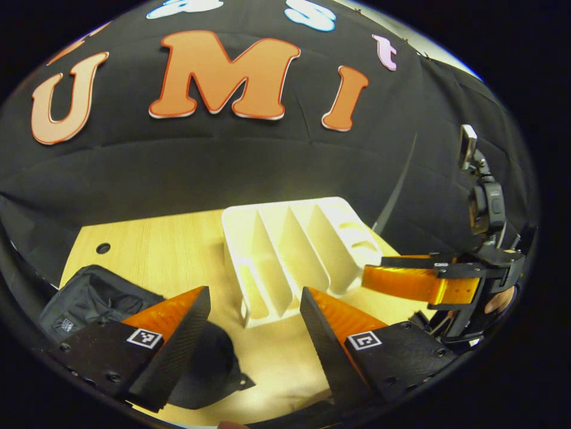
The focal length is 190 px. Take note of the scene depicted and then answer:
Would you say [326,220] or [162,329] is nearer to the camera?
[162,329]

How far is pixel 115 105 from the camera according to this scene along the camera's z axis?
26.1 centimetres

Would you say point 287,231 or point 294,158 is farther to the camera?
point 294,158

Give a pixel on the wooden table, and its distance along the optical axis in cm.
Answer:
(158,251), 48.2 cm

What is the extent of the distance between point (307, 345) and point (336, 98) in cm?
83.2

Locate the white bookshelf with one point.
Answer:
[289,257]

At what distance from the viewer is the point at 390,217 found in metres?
1.157

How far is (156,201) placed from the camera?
0.551 m

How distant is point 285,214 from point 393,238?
101.2 centimetres

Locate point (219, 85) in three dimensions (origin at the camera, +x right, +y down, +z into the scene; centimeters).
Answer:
(-14.8, -38.0, 36.0)

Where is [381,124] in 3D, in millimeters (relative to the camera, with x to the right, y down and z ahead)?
(472, -469, 717)

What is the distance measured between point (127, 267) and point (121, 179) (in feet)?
1.053

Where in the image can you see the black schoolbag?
(90, 295)

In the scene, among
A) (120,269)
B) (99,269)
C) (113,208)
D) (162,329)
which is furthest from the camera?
(113,208)

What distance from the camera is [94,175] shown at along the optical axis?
0.357 metres

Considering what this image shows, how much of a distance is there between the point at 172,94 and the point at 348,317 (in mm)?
563

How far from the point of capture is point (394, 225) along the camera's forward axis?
1132mm

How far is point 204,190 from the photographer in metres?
0.615

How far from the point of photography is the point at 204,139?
0.473m

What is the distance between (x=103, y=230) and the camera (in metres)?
0.468
